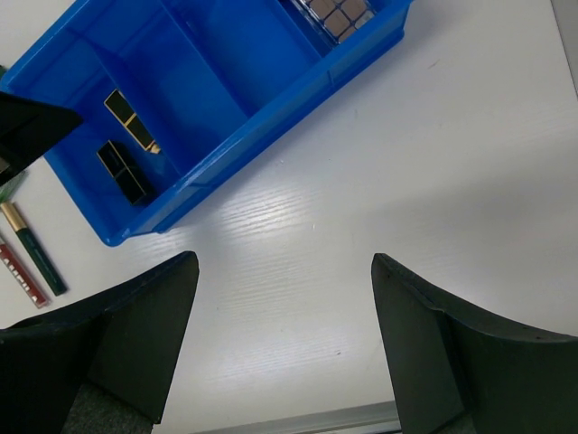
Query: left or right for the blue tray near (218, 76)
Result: left
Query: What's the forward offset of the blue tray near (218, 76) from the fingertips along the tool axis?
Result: 257 mm
